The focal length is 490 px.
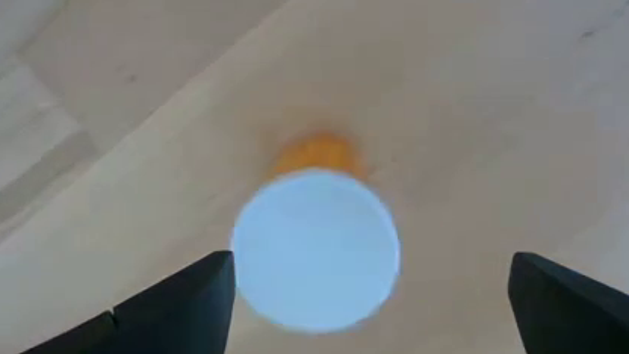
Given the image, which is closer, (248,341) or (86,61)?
(86,61)

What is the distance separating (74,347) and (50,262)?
0.161 m

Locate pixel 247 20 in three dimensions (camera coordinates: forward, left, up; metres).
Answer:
(0.176, 0.024, 0.056)

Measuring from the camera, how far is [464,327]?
0.212 metres

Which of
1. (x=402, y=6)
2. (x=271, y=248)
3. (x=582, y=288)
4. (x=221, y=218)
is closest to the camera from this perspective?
(x=582, y=288)

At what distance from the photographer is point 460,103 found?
0.605ft

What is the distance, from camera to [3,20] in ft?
0.574

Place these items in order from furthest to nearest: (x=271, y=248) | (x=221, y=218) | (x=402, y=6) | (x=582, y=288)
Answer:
(x=221, y=218) → (x=402, y=6) → (x=271, y=248) → (x=582, y=288)

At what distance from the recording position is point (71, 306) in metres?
0.208

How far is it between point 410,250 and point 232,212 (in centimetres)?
7.5

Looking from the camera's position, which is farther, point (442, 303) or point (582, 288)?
point (442, 303)

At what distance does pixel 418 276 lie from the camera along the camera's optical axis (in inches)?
8.08

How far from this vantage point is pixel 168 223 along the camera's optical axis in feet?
0.649

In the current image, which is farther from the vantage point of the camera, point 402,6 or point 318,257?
point 402,6

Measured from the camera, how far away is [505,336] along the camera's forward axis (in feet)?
0.702

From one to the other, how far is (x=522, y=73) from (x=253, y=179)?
10.9cm

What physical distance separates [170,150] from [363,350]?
0.393ft

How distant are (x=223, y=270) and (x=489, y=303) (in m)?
0.150

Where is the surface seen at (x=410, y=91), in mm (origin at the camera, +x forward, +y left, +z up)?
(183, -36, 32)

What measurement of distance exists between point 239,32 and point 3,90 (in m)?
0.092

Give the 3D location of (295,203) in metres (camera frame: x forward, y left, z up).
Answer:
(0.127, 0.005, -0.007)

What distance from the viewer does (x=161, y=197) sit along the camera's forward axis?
195 millimetres

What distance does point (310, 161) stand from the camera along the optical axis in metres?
0.181
